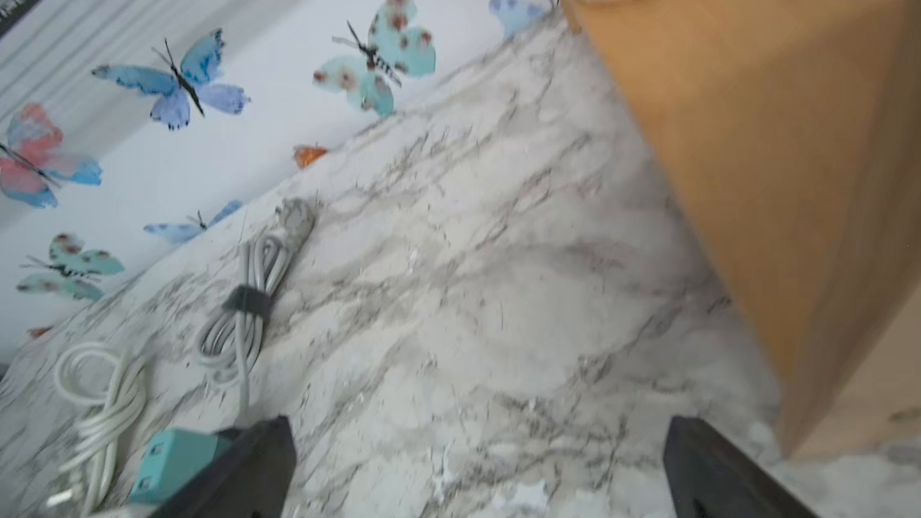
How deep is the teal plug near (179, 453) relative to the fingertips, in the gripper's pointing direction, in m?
0.111
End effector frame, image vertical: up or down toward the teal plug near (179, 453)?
down
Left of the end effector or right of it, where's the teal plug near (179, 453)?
left
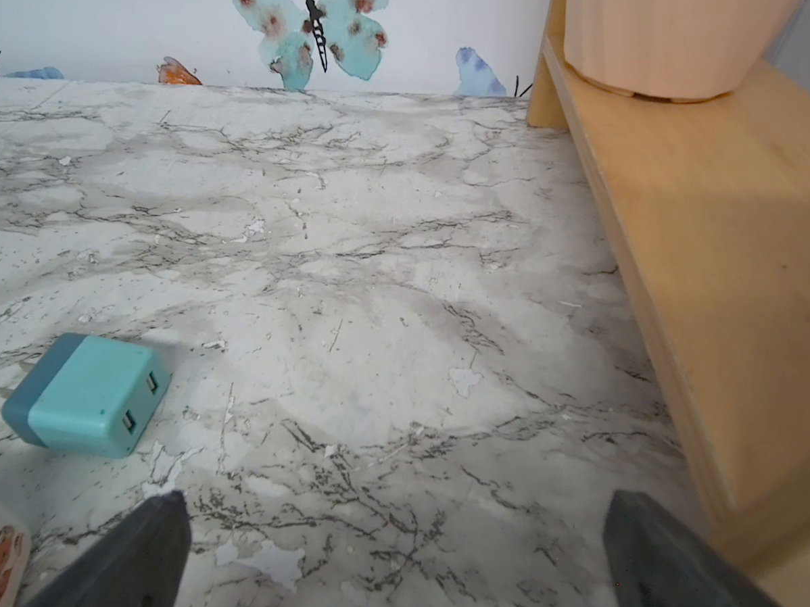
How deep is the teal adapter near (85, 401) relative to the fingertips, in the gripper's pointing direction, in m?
0.076
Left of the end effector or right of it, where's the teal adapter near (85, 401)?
left
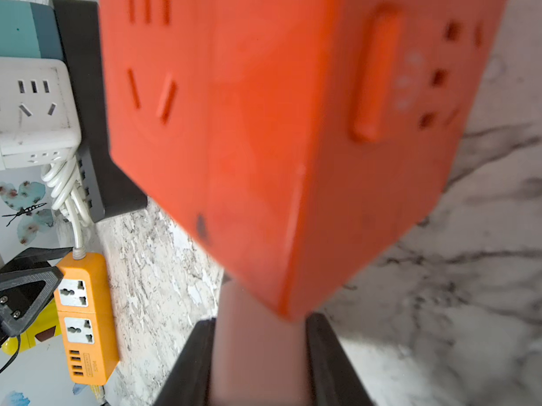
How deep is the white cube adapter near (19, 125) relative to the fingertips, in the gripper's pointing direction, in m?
0.106
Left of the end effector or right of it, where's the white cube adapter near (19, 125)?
left
